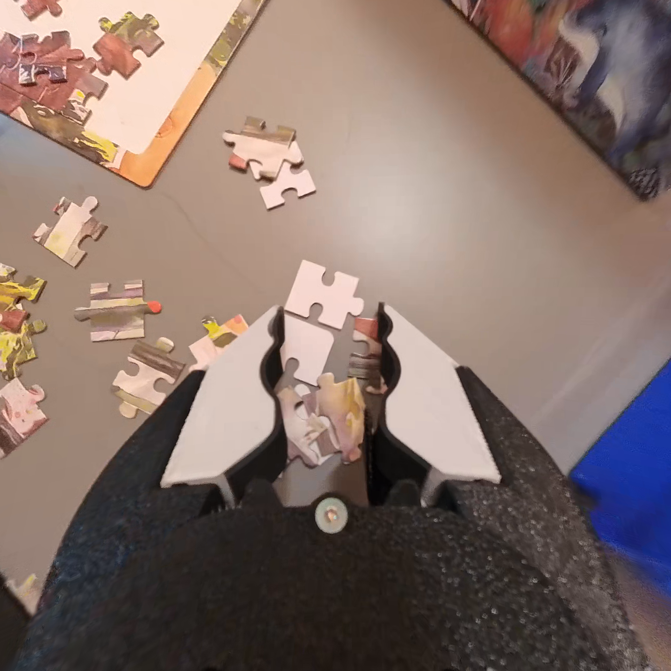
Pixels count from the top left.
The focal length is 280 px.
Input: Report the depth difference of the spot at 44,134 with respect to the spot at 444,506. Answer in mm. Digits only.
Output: 112
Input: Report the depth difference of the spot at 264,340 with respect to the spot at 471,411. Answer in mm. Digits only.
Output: 28
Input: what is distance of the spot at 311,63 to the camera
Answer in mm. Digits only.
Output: 176
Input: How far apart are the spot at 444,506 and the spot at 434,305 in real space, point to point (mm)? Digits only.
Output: 115
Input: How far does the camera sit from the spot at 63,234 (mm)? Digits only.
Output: 169
